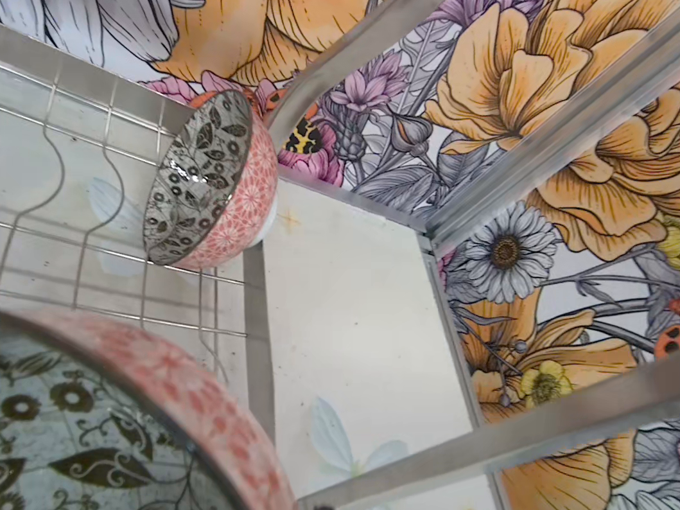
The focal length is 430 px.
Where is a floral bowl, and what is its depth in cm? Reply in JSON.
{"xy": [221, 214], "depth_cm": 24.1}
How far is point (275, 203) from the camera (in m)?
0.282
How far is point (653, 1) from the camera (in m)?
0.403
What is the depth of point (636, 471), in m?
0.405
